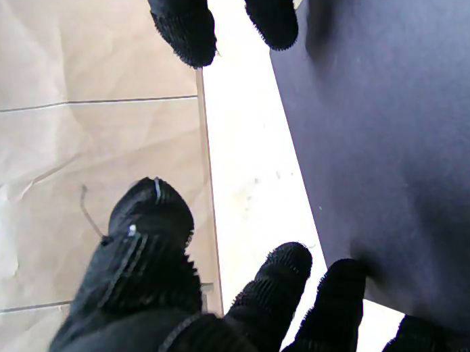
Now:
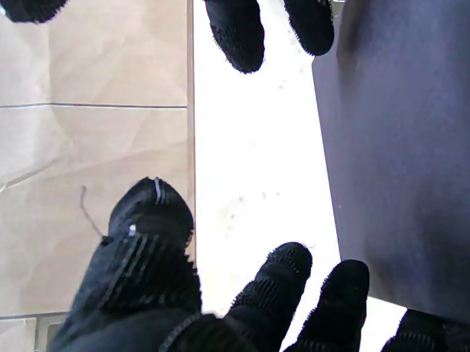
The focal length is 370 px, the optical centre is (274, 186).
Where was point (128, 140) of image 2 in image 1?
[143, 132]
